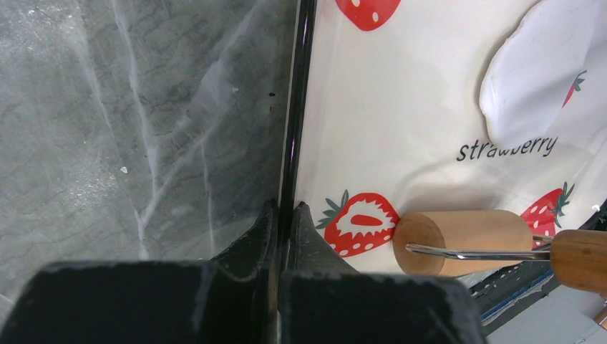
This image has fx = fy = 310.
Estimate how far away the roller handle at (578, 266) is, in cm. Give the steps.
True size ≈ 2.9 cm
Endpoints: (578, 230), (578, 289)
Size in the image = 289 - 230 = 59 px
Distance from the camera = focal length · true size / size in the image = 310 · 2.9 / 59 = 15.2 cm
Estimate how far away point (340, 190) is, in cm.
16.4
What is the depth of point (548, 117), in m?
0.201
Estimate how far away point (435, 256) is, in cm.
17.5
